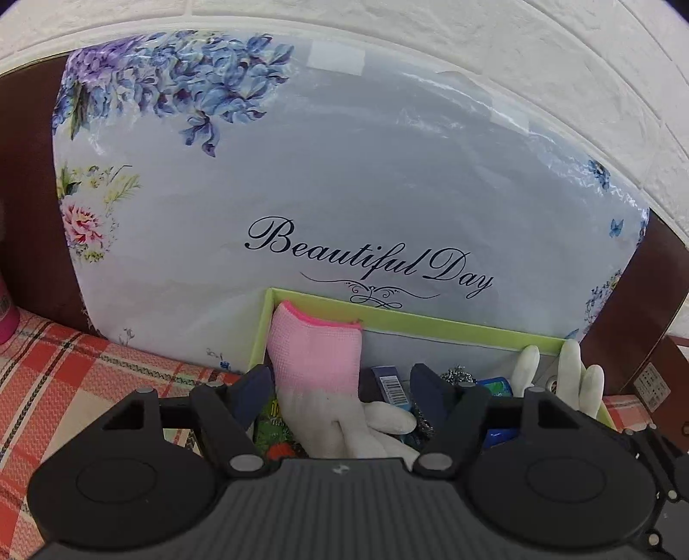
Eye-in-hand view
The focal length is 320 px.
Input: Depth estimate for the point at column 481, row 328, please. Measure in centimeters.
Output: 24 centimeters.
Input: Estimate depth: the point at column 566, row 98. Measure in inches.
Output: 6 inches.
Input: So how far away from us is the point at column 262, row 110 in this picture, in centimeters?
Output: 15 centimeters.
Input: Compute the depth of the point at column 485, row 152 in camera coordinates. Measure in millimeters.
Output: 166 millimeters.
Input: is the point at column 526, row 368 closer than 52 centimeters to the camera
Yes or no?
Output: Yes.
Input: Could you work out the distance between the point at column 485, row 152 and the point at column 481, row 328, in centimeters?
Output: 14 centimeters.
